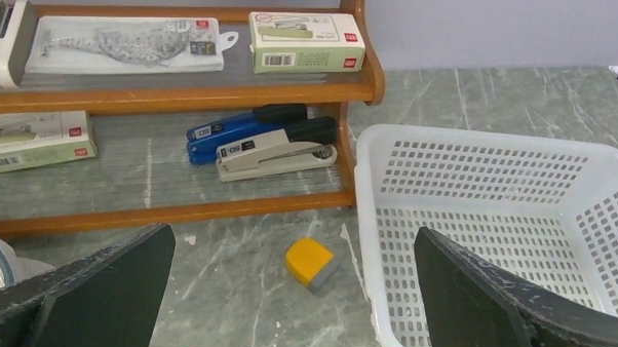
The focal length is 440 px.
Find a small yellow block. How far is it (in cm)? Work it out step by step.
Location: (307, 257)
Edge pixels: (293, 244), (325, 277)
Size in pixels = √((325 − 293)² + (277 − 244)²) = 46 px
True size ≈ 5.1 cm
Depth = focal length × true size / size in pixels = 440 × 5.1 / 46 = 48.8 cm
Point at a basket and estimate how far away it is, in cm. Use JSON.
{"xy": [546, 203], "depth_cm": 58.3}
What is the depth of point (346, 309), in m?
0.475
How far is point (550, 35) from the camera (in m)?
0.743
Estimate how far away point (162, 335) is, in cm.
43.1
